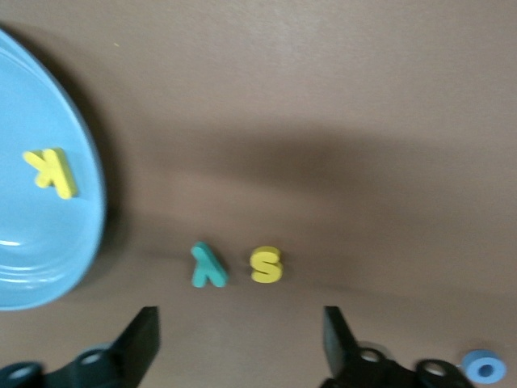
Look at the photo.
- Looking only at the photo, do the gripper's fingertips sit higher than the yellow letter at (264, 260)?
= no
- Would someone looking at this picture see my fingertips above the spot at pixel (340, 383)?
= yes
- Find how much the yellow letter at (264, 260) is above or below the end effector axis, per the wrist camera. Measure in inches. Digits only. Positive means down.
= -0.6
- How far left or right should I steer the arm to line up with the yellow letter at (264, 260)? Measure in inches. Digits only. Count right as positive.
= 0.5
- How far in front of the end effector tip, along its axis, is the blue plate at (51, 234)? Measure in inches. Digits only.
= 2.3
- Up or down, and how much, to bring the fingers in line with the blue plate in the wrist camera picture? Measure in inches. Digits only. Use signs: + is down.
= -1.2
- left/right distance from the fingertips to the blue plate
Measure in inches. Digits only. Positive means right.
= -5.4
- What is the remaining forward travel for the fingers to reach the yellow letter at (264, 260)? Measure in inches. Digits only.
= 1.9
